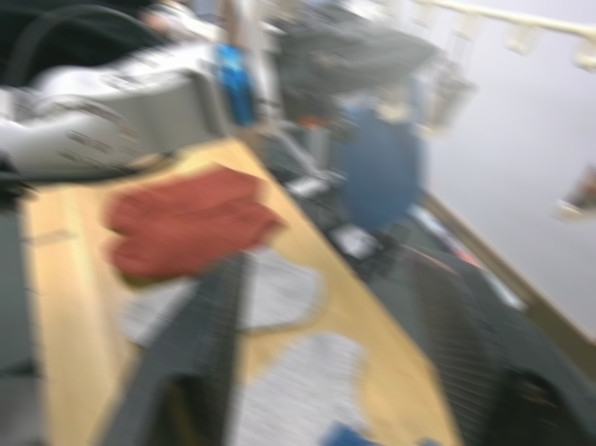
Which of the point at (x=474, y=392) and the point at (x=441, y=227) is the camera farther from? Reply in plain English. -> The more distant is the point at (x=441, y=227).
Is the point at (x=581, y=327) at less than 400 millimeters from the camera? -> No.
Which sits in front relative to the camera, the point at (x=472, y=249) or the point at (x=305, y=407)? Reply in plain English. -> I'd say the point at (x=305, y=407).
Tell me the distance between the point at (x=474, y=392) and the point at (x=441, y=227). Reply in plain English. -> I get 1292 millimeters.
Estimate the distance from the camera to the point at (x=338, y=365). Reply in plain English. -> 313 millimeters from the camera.
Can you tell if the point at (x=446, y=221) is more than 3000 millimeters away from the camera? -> No.
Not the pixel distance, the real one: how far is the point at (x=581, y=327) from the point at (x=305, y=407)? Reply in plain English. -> 1017 millimeters
